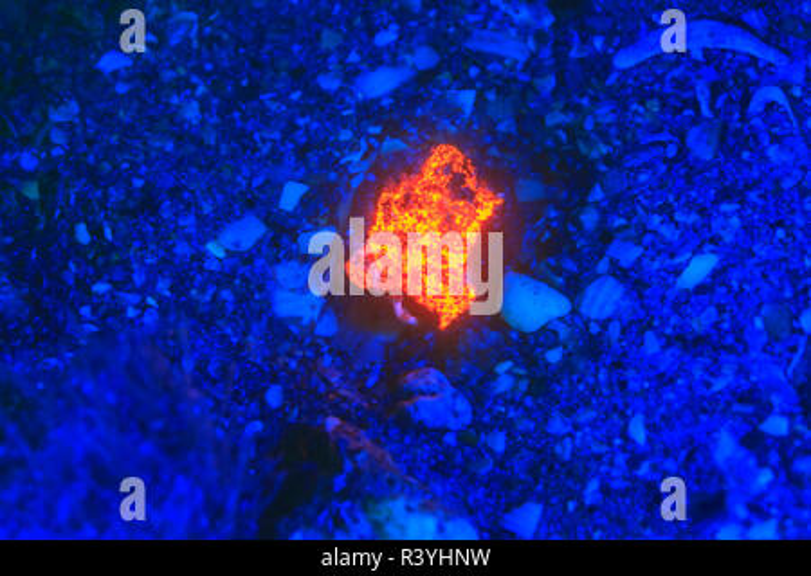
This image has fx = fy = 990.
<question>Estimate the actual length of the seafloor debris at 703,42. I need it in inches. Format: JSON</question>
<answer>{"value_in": 1.6}</answer>
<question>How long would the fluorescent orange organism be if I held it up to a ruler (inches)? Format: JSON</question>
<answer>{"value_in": 1.7}</answer>
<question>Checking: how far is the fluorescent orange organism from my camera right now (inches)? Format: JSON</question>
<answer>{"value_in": 9.0}</answer>
